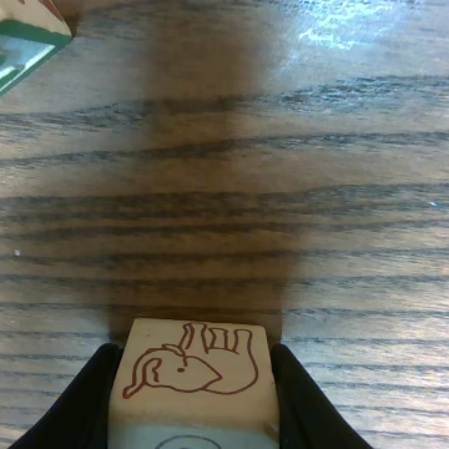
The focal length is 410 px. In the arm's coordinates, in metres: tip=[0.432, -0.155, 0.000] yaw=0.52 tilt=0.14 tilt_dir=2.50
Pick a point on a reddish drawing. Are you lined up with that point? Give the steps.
Reddish drawing: pixel (208, 363)
Going straight down, the gripper lands at: (180, 354)
Offset right in the image ≈ 0.007 m
Offset up in the image ≈ 0.010 m (as if seen from straight overhead; perspective puts the point's pixel below the landing spot)
Image right, in the arm's axes = (cos(yaw), sin(yaw)) = (cos(0.52), sin(0.52)) = (0.868, 0.497)
Image up, in the arm's axes = (-sin(yaw), cos(yaw)) = (-0.497, 0.868)
Move = offset right × image right + offset up × image up = 0.007 × (0.868, 0.497) + 0.010 × (-0.497, 0.868) = (0.001, 0.012) m
New position = tip + move = (0.432, -0.155) + (0.001, 0.012) = (0.433, -0.143) m
Length of the move = √(0.001² + 0.012²) = 0.012 m
Lined up (within 0.02 m)? 0.012 < 0.02, so yes
